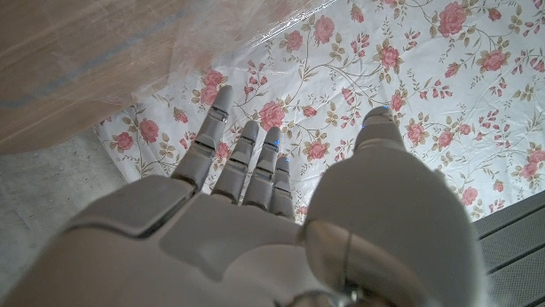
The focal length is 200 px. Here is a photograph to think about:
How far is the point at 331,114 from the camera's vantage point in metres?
0.648

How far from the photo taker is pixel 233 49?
532 mm

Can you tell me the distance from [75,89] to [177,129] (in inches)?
11.29

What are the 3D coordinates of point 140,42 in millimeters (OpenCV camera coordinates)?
(-206, -161, 315)

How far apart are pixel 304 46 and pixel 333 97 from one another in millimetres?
167

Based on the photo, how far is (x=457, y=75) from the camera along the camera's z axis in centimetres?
62.5

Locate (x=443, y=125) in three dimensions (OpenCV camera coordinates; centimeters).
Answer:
(56.5, -8.4, 65.5)

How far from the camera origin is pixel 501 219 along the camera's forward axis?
52.94 inches

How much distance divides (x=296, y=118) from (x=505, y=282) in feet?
4.992

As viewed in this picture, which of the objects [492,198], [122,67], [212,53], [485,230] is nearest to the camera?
[122,67]

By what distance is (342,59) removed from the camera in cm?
60.9

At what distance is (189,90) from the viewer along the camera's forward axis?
1.990ft

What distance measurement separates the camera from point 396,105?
63.6 centimetres

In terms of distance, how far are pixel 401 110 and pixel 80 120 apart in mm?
895

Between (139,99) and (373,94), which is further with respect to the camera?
(373,94)

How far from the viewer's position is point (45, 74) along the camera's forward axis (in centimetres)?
27.6

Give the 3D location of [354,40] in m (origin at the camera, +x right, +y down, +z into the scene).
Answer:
(0.245, -0.311, 0.598)

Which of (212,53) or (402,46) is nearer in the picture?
(212,53)

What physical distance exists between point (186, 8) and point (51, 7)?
0.147m

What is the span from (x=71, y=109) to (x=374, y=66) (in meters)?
0.767

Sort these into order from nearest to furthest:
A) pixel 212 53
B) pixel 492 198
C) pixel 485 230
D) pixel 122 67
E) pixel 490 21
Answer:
1. pixel 122 67
2. pixel 212 53
3. pixel 490 21
4. pixel 492 198
5. pixel 485 230

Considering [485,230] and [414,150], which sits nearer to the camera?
[414,150]

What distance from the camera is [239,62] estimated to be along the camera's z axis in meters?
0.598
